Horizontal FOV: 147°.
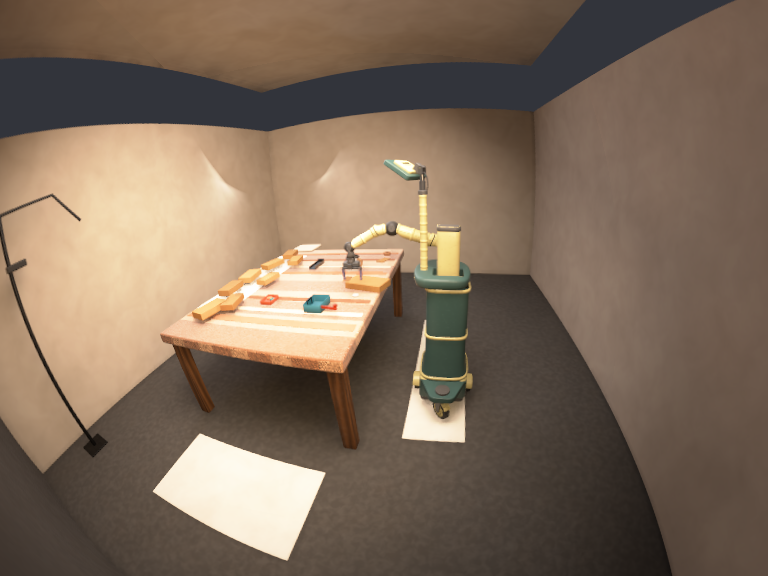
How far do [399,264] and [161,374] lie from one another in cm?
287.7

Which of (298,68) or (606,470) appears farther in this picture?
(298,68)

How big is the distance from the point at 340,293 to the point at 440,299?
79.0 cm

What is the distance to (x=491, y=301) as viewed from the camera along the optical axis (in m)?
3.691

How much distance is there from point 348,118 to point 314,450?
4.421 m

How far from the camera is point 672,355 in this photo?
110.4cm

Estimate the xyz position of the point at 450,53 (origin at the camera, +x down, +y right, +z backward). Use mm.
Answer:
(-3185, 903, -3127)

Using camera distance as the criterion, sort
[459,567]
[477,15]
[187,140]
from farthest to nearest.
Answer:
[187,140] → [477,15] → [459,567]

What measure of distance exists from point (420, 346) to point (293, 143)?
3.859 metres

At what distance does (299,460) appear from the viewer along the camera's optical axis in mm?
1663

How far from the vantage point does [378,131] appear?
162.93 inches

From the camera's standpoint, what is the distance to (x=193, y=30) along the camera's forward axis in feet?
5.399

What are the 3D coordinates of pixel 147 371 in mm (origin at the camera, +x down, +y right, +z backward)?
(891, -2524, -2412)

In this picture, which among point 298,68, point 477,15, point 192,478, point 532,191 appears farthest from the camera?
point 532,191

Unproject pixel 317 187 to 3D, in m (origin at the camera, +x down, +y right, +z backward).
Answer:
(-1.657, -1.096, -4.668)

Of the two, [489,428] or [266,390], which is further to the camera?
[266,390]

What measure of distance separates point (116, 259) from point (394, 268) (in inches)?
108.53

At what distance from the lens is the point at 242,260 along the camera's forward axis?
4.142 m

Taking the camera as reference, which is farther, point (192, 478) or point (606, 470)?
point (192, 478)

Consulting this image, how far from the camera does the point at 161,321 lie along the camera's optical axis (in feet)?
8.734

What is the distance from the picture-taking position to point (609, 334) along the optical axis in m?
1.909

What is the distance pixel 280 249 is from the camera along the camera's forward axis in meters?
5.211

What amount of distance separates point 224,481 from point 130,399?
1591mm
